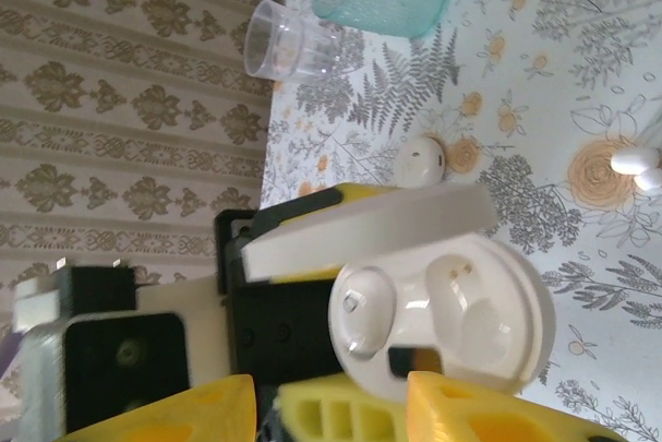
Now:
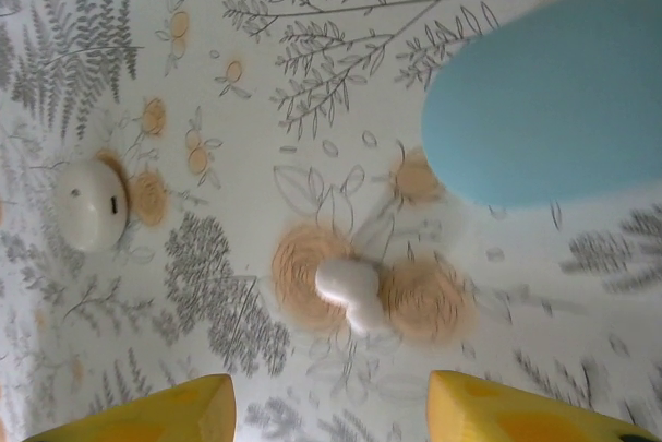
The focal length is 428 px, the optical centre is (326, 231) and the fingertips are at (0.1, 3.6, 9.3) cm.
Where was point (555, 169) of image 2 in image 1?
out of view
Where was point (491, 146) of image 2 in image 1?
out of view
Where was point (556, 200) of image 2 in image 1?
out of view
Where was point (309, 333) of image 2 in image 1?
[599, 210]
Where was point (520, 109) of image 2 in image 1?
out of view
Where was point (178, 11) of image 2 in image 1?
[495, 38]
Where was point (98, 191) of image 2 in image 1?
[431, 152]
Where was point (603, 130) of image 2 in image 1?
out of view
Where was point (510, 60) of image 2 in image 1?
out of view
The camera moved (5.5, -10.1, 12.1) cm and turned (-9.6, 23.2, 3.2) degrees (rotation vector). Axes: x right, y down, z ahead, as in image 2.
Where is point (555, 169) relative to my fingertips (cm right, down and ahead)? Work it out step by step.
Same point in image 1: out of view, so can't triangulate
Estimated depth ≈ 8.7 cm
Right of the camera = (x - centre x) · depth / focal length = (555 - 326) · 8.7 / 428 = 4.7 cm
Down from the camera = (y - centre y) · depth / focal length = (169 - 231) · 8.7 / 428 = -1.3 cm
Offset = (right, down, depth) - fingertips = (4.7, -1.3, 8.7) - (0.1, 3.6, 9.3) = (4.6, -4.9, -0.6) cm
Between the fingers? no
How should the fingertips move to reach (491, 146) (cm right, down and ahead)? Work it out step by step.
Same point in image 1: out of view, so can't triangulate
Estimated depth ≈ 9.4 cm
Right of the camera = (x - centre x) · depth / focal length = (491 - 326) · 9.4 / 428 = 3.6 cm
Down from the camera = (y - centre y) · depth / focal length = (146 - 231) · 9.4 / 428 = -1.9 cm
Offset = (right, down, depth) - fingertips = (3.6, -1.9, 9.4) - (0.1, 3.6, 9.3) = (3.5, -5.5, 0.1) cm
Between the fingers? no
